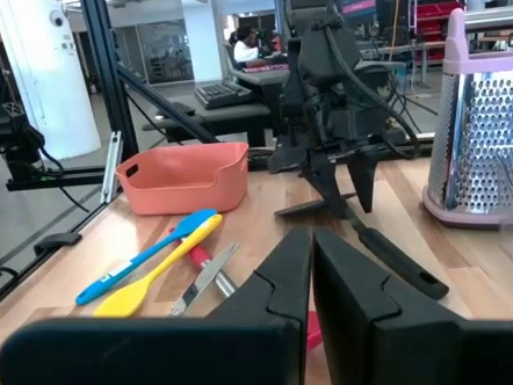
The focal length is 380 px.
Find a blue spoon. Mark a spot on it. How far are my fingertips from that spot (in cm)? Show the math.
Where the fingertips would meet: pixel (312, 243), depth ≈ 10.9 cm
Blue spoon: pixel (199, 217), depth ≈ 51.6 cm
Ahead = object depth - fingertip depth = 51.6 - 10.9 = 40.7 cm
Right of the fingertips ≈ -11.6 cm
Down from the fingertips ≈ 3.3 cm
Distance = √(ahead² + right² + down²) = √(40.7² + (-11.6)² + 3.3²) = 42.4 cm
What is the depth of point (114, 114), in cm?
74.2
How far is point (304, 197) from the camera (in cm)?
62.4
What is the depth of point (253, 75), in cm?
120.7
